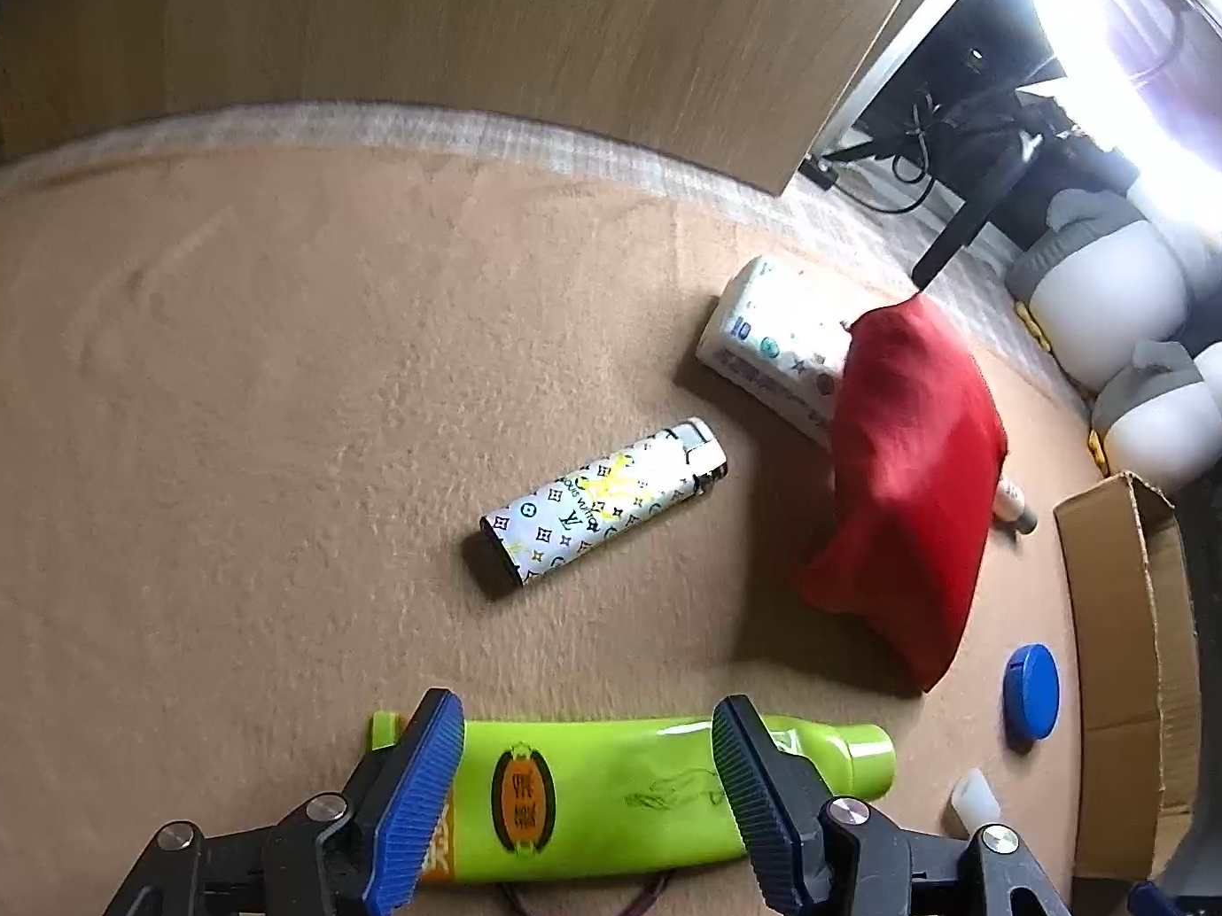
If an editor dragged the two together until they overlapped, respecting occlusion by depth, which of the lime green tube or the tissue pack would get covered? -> the tissue pack
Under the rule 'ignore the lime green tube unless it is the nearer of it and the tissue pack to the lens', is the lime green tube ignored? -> no
